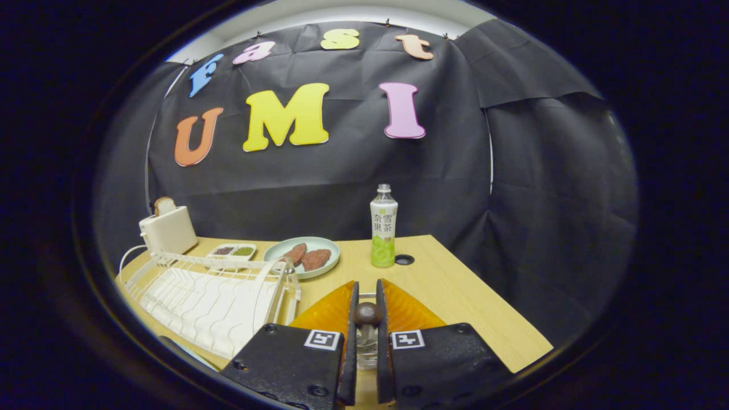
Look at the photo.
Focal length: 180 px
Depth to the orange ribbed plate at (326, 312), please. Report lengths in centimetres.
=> 9.3 centimetres
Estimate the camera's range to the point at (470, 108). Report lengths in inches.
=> 25.3 inches
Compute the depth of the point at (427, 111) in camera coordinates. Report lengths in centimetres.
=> 63.0 centimetres
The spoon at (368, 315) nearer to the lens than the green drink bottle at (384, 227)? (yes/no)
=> Yes
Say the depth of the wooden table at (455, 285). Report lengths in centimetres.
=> 32.0 centimetres
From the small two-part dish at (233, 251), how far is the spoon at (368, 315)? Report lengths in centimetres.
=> 56.2 centimetres
